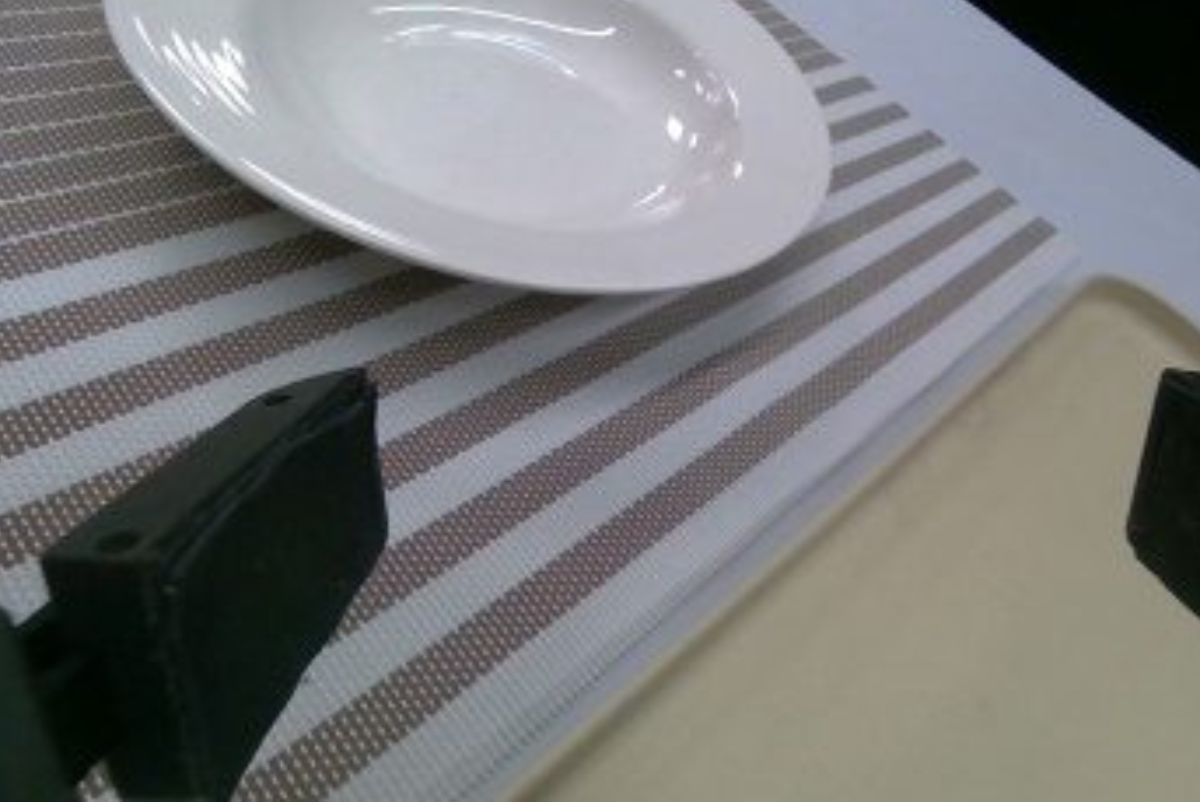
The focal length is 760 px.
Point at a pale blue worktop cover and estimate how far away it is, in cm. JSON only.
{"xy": [1142, 187], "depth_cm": 41.9}
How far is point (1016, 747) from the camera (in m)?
0.18
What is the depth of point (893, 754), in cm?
16.7
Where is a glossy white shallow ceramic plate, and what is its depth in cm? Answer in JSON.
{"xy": [460, 110], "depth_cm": 25.1}
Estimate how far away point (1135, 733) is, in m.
0.19
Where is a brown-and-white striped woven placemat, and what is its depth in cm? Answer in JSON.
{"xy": [634, 471], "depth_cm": 19.4}
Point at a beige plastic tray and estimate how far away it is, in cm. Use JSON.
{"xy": [984, 646], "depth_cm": 19.3}
